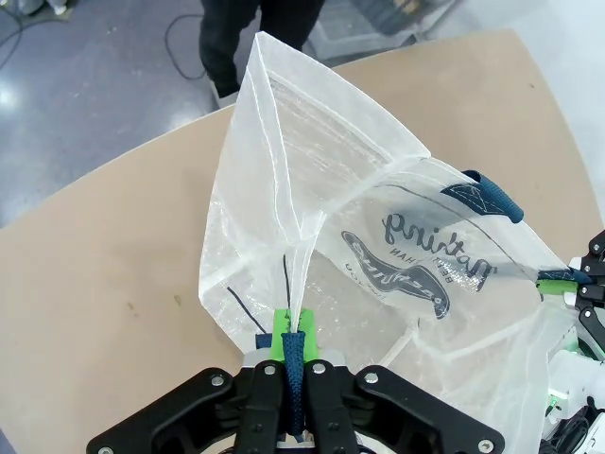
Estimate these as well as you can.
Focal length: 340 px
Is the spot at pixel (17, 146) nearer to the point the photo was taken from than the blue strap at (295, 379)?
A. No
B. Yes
A. No
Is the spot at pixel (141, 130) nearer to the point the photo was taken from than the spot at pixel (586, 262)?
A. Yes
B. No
B. No
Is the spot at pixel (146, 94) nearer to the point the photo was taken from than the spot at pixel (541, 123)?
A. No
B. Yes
A. No
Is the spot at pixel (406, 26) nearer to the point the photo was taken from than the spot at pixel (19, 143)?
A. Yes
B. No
B. No
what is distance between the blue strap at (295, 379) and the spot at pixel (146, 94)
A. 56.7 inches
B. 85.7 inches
A. 56.7 inches
